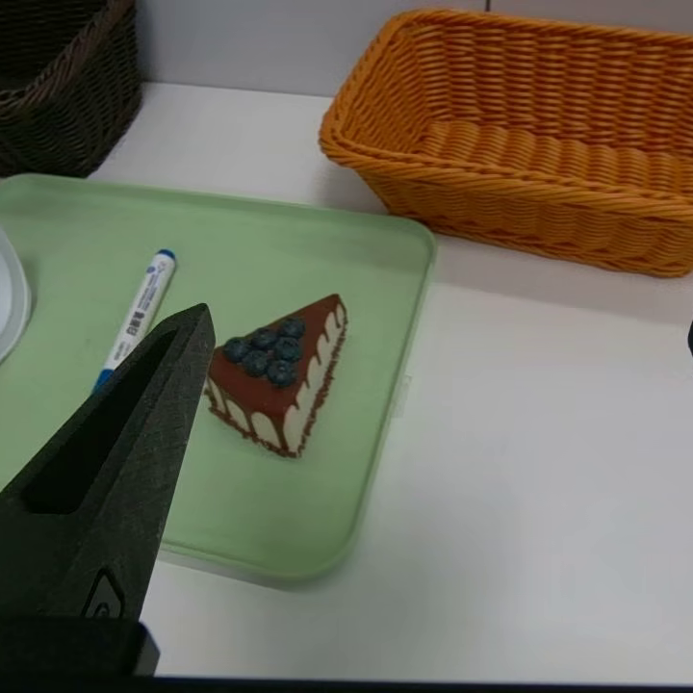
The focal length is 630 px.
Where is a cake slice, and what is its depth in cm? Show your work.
Position in the image: (272, 364)
Endpoints: (228, 340), (329, 383)
Apparent span = √((329 - 228)² + (383 - 340)²) = 110 px
Actual span ≈ 6.4 cm
Distance = focal length · actual span / apparent span = 630 · 6.4 / 110 = 36.7 cm
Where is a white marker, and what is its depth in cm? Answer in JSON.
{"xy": [144, 296], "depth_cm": 42.6}
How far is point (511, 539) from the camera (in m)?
0.33
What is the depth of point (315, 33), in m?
0.54
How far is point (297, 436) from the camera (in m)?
0.35
